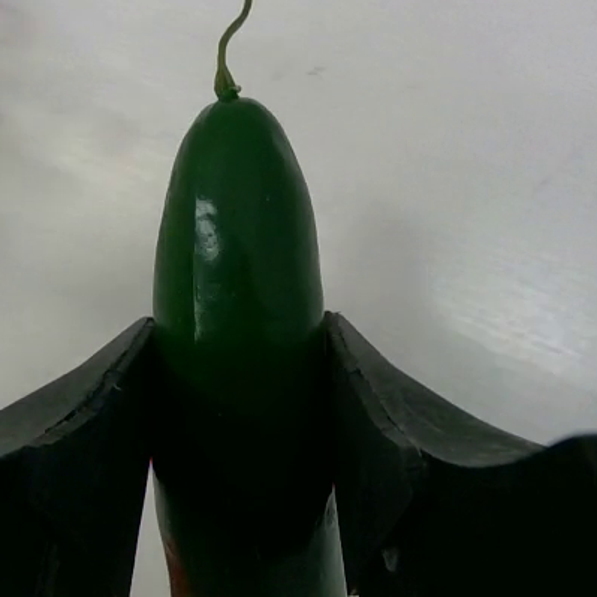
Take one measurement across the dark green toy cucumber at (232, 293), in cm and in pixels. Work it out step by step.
True span ~ 3.5 cm
Edges: (155, 300), (320, 287)
Apparent span = sqrt((320 - 155)**2 + (300 - 287)**2) = 166 px
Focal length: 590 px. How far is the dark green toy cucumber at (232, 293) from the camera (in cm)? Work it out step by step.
Distance = focal length * true span / apparent span = 590 * 3.5 / 166 = 12.4 cm
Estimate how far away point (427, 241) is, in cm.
24.6
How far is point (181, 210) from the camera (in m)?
0.118
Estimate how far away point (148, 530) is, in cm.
27.1
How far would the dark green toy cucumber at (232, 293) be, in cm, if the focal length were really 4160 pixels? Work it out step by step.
Distance = focal length * true span / apparent span = 4160 * 3.5 / 166 = 87.7 cm
